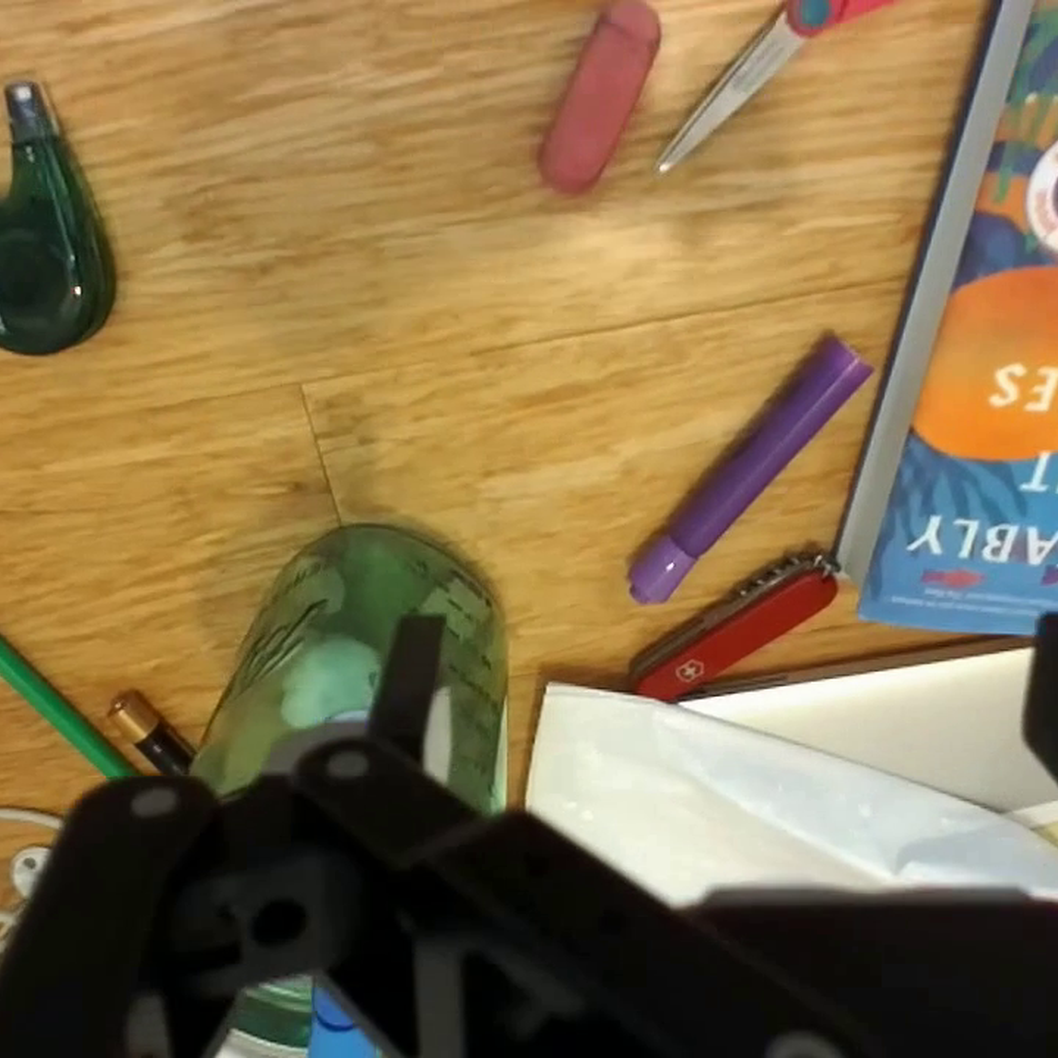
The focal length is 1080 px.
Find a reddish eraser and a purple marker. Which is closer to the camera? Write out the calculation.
Reddish eraser: pixel (623, 41), depth ≈ 33.4 cm
Purple marker: pixel (832, 372), depth ≈ 36.8 cm
Depths: 33.4 < 36.8
Closer: reddish eraser
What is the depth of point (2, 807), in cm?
46.9
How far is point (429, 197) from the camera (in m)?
0.357
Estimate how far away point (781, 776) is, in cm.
43.5
